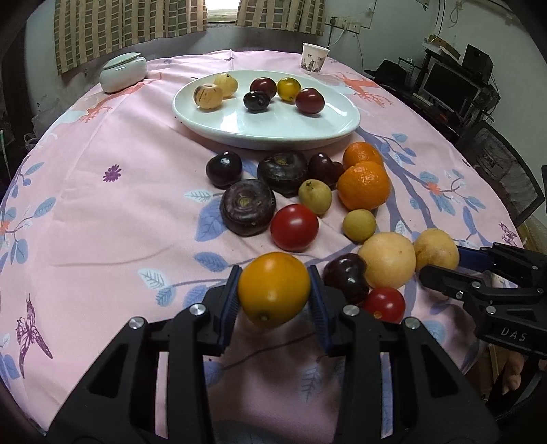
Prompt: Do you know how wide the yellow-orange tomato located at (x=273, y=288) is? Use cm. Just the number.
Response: 3.7

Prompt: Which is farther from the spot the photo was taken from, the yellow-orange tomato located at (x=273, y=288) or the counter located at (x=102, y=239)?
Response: counter

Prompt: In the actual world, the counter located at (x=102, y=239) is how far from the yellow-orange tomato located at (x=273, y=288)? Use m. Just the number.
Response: 0.149

